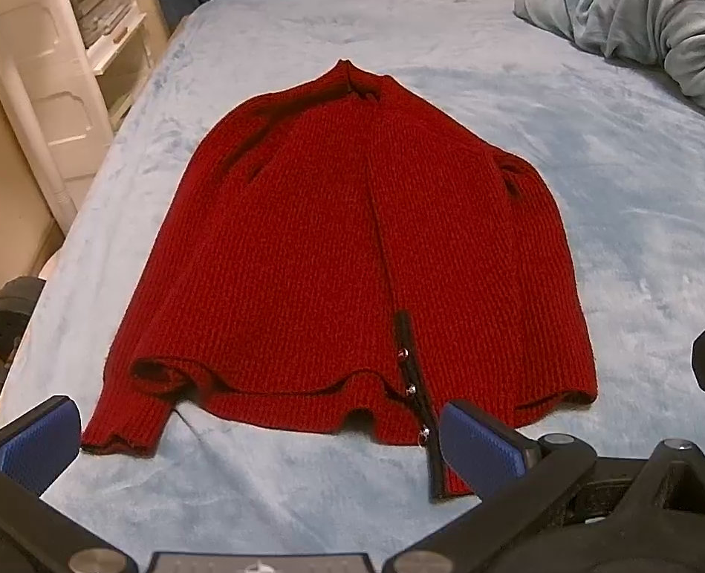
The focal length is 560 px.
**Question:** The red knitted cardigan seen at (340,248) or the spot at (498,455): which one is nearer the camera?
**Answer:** The spot at (498,455)

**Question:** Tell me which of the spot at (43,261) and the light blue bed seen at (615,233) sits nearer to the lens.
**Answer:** The light blue bed seen at (615,233)

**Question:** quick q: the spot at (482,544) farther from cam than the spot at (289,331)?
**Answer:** No

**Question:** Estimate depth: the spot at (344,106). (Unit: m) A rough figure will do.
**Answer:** About 0.76 metres

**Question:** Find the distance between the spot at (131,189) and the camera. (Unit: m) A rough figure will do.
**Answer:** About 0.71 metres

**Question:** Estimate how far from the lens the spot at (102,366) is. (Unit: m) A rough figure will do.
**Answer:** About 0.49 metres

